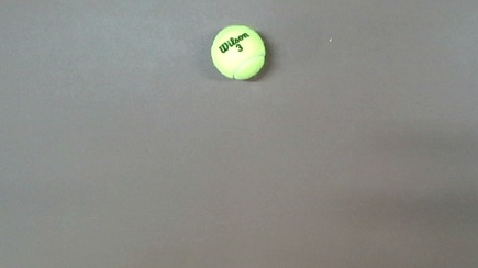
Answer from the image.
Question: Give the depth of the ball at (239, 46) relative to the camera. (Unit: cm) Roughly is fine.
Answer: 53

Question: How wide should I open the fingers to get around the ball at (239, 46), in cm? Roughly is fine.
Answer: 7

